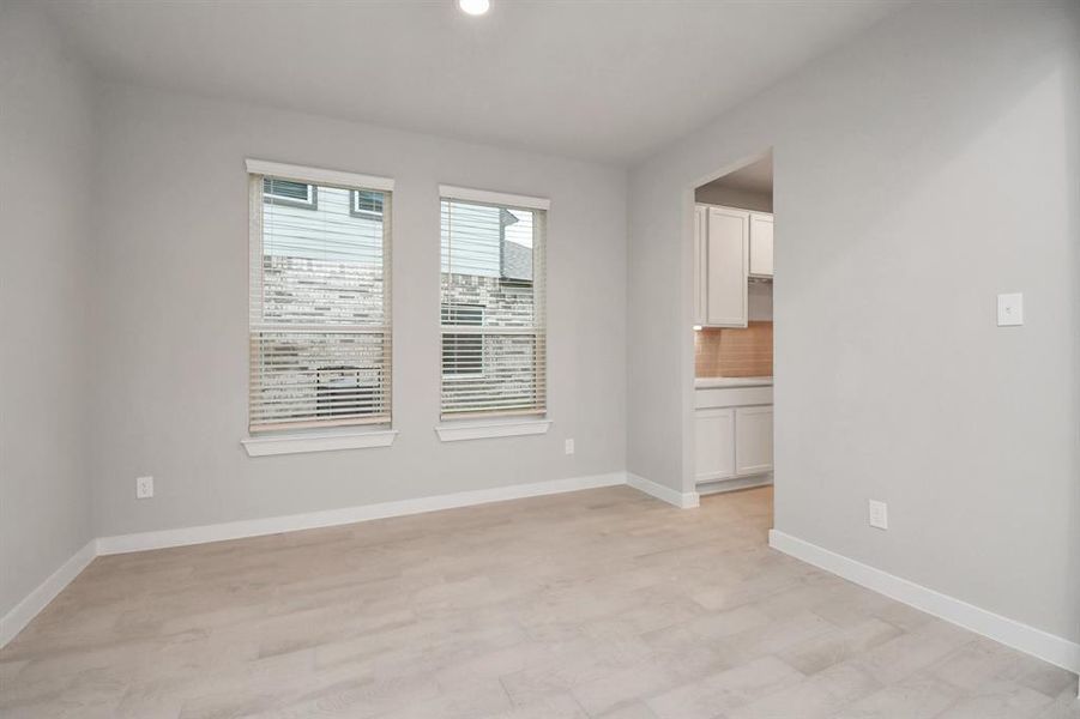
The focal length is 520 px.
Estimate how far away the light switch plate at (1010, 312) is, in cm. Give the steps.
Opposite edges: (1010, 293), (1010, 326)
Physical span ≈ 13.0 cm
Span in pixels = 326 - 293 = 33 px
Depth = focal length × physical span / span in pixels = 520 × 13.0 / 33 = 204.8 cm
